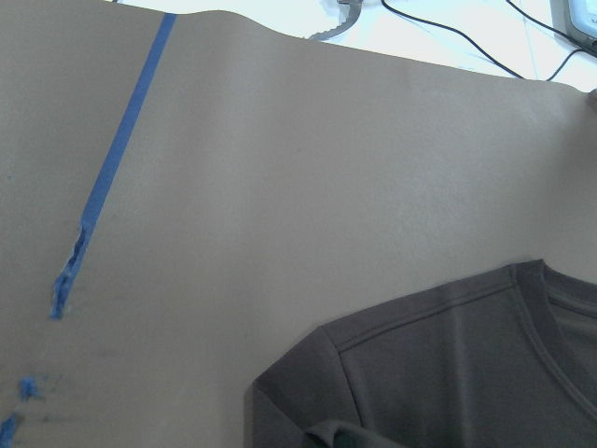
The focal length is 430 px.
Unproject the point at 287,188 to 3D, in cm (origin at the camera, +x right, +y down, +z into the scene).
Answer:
(-0.8, -2.6, 29.4)

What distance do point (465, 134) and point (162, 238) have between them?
23.9 cm

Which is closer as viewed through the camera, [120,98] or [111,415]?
[111,415]

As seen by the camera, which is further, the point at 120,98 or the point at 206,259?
the point at 120,98

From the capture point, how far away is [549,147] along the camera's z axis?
345 mm

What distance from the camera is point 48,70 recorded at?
12.38 inches

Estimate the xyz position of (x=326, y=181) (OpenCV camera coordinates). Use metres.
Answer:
(0.019, -0.031, 0.302)

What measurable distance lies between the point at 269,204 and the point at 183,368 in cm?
11.3

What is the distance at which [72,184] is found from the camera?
275 millimetres

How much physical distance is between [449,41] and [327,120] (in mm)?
332

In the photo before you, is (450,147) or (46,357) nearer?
(46,357)

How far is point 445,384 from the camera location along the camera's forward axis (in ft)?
0.793

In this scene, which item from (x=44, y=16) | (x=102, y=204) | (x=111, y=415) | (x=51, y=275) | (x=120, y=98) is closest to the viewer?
(x=111, y=415)

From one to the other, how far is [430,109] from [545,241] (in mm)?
131

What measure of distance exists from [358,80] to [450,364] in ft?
0.739

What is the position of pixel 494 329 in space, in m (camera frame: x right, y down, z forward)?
(0.120, 0.063, 0.267)

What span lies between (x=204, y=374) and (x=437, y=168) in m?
0.214

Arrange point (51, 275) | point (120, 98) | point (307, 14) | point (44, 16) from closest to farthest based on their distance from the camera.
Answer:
point (51, 275) < point (120, 98) < point (44, 16) < point (307, 14)

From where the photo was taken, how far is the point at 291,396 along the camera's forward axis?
23.2 cm

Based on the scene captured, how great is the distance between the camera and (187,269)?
0.849ft

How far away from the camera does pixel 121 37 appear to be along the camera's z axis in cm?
33.9

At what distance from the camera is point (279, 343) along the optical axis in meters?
0.246

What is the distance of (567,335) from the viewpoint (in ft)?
0.890
